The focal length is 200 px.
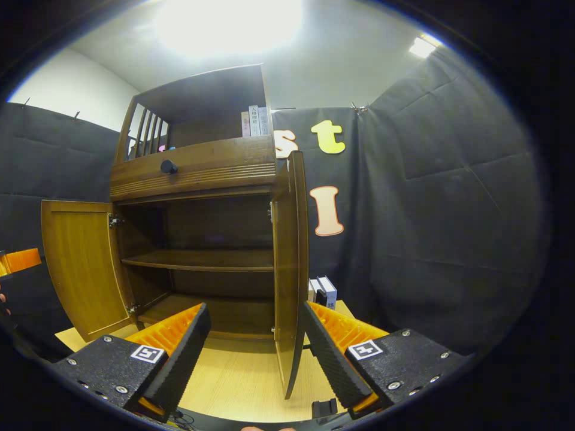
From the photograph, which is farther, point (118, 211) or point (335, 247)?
point (335, 247)

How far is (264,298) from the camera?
0.767 m

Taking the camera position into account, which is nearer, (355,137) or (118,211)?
(118,211)

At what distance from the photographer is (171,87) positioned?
48.8cm

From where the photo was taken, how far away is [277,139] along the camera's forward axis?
1.081 metres

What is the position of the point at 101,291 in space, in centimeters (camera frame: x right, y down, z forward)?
(-55.7, 27.2, 32.9)

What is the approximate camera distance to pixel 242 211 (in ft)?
2.499

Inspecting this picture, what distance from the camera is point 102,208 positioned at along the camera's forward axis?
38.6 cm

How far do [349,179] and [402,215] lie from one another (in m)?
0.396

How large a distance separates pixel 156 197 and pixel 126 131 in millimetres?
354

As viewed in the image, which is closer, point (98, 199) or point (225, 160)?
point (225, 160)

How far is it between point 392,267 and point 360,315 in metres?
0.386

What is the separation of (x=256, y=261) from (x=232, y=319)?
0.956 feet

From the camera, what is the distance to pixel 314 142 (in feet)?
3.590

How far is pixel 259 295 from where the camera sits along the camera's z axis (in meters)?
0.774

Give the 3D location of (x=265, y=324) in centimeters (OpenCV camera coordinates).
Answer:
(-5.9, 41.3, 54.1)

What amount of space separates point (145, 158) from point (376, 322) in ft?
4.275

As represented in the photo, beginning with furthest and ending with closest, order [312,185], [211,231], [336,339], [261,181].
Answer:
[312,185]
[211,231]
[261,181]
[336,339]

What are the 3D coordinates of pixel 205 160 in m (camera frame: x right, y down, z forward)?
(-0.205, -0.164, 0.439)

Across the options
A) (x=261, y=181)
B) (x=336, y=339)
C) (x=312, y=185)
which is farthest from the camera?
(x=312, y=185)

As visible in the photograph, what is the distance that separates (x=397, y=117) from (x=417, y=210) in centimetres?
57.2

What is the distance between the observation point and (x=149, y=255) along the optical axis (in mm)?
552

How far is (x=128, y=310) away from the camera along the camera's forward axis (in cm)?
41.7
